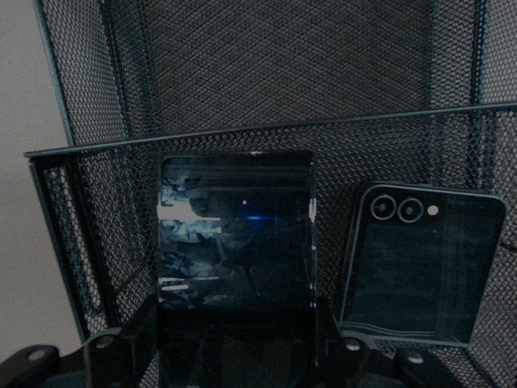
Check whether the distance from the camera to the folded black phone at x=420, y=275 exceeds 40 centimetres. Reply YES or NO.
NO
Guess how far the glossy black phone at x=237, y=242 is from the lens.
approx. 13.4 centimetres
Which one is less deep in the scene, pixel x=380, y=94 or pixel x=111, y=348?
pixel x=111, y=348
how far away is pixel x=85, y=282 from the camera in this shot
approx. 15.5 centimetres
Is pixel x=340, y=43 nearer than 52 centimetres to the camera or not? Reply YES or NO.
YES
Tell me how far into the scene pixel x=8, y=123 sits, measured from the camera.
approx. 27.4 centimetres
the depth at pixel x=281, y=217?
approx. 13.3 centimetres
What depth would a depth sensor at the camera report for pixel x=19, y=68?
approx. 26.4 centimetres
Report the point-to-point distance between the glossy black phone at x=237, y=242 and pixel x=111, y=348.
approx. 5.9 centimetres
